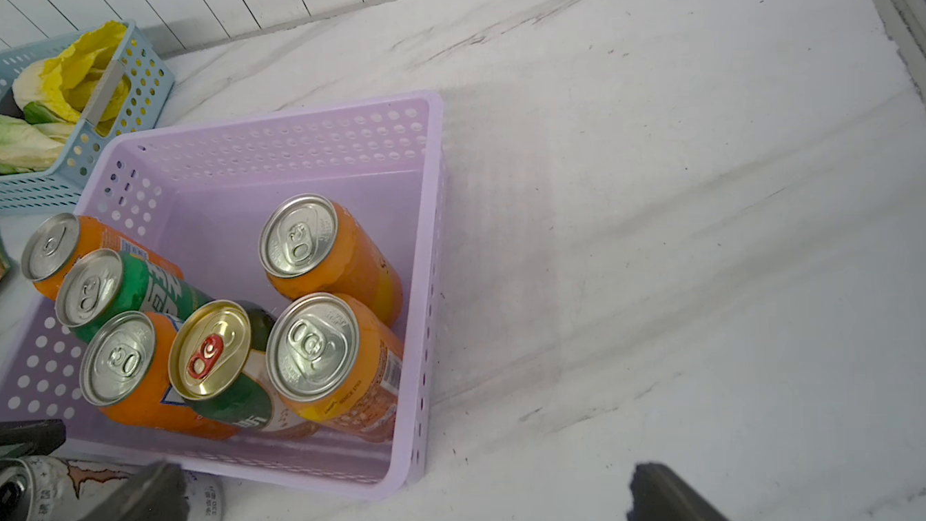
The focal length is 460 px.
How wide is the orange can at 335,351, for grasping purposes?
0.073m
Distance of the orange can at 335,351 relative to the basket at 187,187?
0.339m
